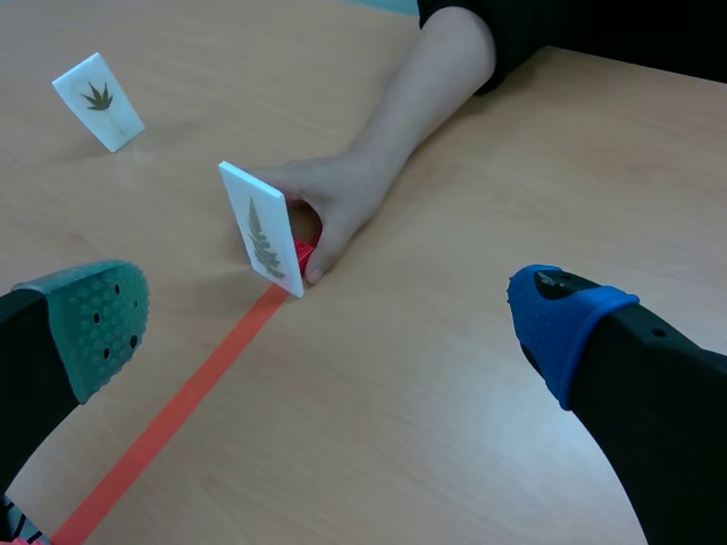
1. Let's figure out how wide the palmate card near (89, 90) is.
5.7 cm
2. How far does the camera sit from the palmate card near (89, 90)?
47.5 cm
